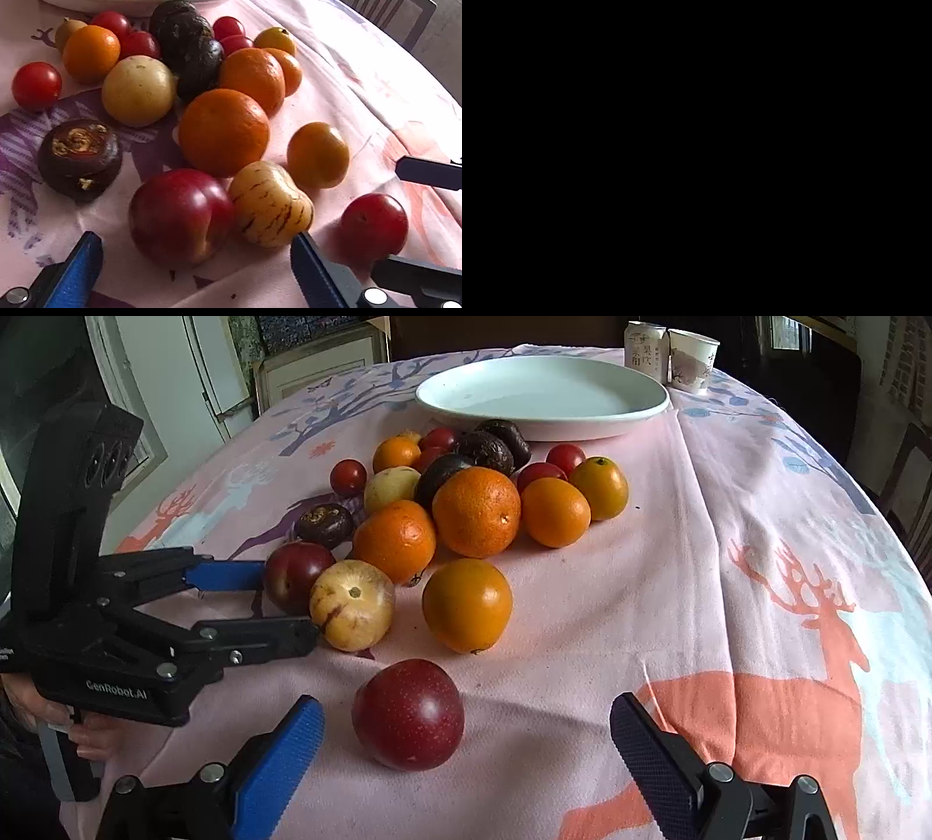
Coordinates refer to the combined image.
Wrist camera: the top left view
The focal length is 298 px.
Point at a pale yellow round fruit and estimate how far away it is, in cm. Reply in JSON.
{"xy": [138, 90], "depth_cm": 14.9}
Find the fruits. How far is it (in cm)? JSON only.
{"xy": [199, 112], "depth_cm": 14.4}
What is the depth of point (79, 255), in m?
0.09
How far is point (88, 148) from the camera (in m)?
0.13
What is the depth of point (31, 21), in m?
0.21
